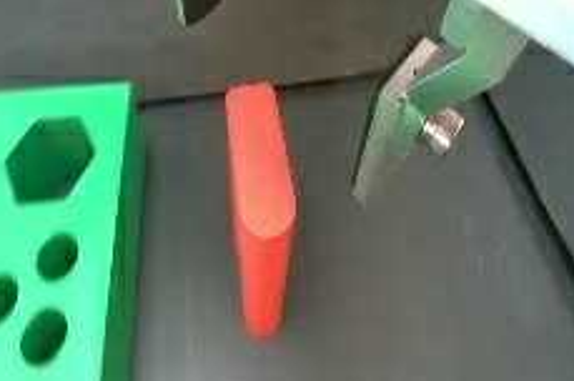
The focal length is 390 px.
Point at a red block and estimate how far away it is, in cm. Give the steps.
Location: (264, 206)
Opposite edges: (235, 212), (295, 208)
Span in the image = √((295 - 235)² + (212 - 208)²) = 60 px
Actual span ≈ 2.5 cm
Depth = focal length · actual span / span in the image = 390 · 2.5 / 60 = 16.2 cm
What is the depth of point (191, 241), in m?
0.26
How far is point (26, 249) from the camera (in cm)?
20.7
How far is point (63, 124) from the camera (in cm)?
25.2
